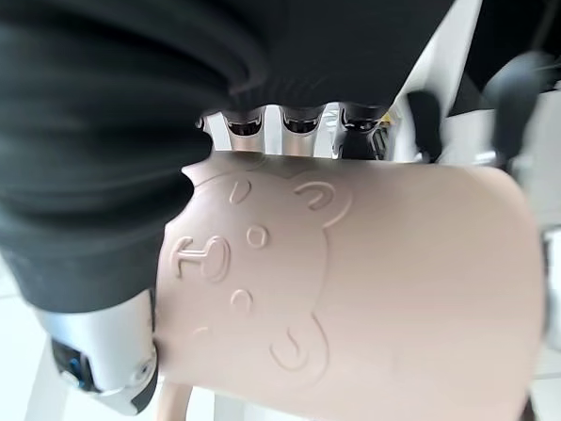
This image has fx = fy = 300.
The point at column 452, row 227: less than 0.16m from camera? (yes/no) Yes
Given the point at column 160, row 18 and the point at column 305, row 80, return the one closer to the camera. point at column 160, row 18
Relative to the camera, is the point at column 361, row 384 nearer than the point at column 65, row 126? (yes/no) No
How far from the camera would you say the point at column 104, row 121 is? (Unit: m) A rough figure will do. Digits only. 0.05
